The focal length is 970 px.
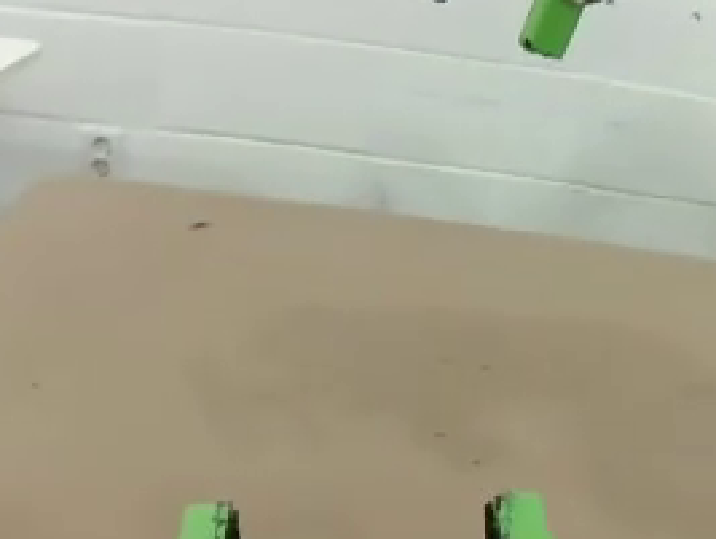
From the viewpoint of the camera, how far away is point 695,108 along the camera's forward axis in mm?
1590

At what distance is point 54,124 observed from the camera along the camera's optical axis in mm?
1677

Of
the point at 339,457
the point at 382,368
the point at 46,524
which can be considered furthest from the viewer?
the point at 382,368

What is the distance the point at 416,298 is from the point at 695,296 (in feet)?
0.699

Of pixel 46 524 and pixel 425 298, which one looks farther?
pixel 425 298

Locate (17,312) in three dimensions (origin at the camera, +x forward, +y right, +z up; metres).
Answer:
(0.529, -0.193, -0.024)

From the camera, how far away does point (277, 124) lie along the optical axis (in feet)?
5.431

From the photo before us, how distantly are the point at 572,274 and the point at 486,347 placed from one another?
143 mm

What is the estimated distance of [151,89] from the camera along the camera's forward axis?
164.0cm

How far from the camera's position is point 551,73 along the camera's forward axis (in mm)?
1588

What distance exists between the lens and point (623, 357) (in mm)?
569

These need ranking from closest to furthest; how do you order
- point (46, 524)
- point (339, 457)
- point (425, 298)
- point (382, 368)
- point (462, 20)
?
point (46, 524), point (339, 457), point (382, 368), point (425, 298), point (462, 20)

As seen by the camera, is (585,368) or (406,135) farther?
(406,135)

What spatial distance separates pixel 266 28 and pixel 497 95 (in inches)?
15.84

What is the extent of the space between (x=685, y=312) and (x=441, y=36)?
1.027 meters

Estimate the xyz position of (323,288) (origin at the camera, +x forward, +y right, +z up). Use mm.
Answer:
(603, -22, -12)

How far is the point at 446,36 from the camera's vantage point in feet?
5.166

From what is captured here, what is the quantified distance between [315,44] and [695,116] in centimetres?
66.2

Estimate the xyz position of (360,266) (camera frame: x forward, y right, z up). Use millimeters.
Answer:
(643, 2, 2)

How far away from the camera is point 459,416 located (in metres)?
0.490

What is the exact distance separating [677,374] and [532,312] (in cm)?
10.0

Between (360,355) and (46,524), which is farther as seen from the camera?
(360,355)

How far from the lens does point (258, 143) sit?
1.668m
